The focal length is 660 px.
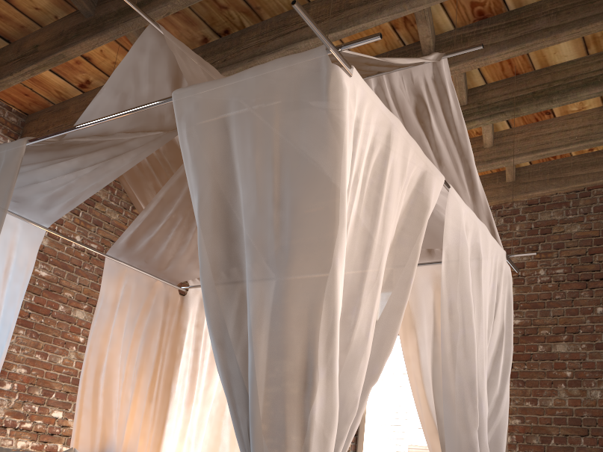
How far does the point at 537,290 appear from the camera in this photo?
16.3 feet

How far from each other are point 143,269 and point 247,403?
2549 millimetres

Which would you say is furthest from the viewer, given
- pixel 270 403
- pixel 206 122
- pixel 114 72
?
pixel 114 72

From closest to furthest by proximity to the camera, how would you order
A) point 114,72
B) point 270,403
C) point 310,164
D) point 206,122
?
point 270,403
point 310,164
point 206,122
point 114,72

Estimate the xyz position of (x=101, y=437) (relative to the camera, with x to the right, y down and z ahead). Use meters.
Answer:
(-1.16, 1.23, 3.78)

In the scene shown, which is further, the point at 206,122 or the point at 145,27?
the point at 145,27

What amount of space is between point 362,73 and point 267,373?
151cm

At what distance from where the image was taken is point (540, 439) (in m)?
4.51

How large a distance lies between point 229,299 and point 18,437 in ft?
11.7

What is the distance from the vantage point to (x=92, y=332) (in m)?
3.87

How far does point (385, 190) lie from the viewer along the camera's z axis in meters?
2.14

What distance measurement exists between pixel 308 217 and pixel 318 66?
1.56 feet

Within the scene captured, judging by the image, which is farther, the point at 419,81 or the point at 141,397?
the point at 141,397

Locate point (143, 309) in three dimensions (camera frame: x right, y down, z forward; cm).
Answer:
(-101, 54, 421)

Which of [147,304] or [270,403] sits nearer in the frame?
[270,403]

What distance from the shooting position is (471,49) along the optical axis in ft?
9.21

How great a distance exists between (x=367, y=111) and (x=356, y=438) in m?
3.89

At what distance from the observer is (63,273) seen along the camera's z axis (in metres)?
5.26

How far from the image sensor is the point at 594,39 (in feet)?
13.1

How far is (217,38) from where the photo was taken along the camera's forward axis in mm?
4233

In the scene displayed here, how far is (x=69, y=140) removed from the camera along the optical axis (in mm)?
2945

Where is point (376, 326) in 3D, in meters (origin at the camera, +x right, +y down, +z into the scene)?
(0.24, 0.33, 2.10)

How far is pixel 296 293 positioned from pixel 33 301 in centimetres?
384
